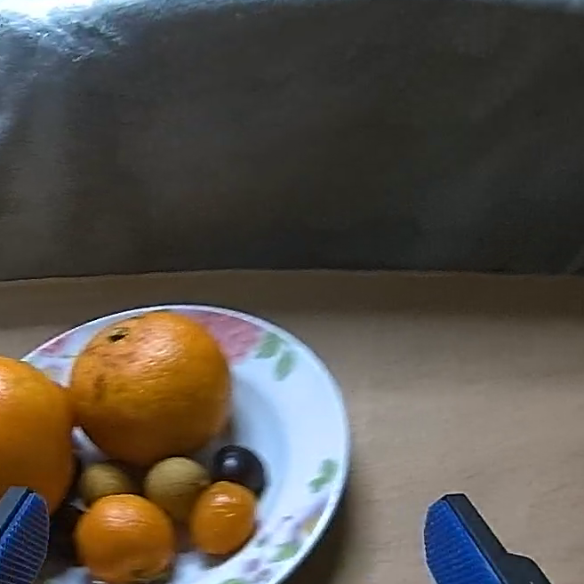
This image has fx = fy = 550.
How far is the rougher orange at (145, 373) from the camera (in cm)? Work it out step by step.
Physical size ~ 6.1 cm
Edges: (128, 319), (171, 456)
Size in pixels = sqrt((171 - 128)**2 + (456 - 319)**2) = 144 px
Depth = focal length * physical size / size in pixels = 550 * 6.1 / 144 = 23.3 cm
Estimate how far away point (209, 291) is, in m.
0.323
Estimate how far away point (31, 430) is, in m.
0.185
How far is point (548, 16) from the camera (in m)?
0.197
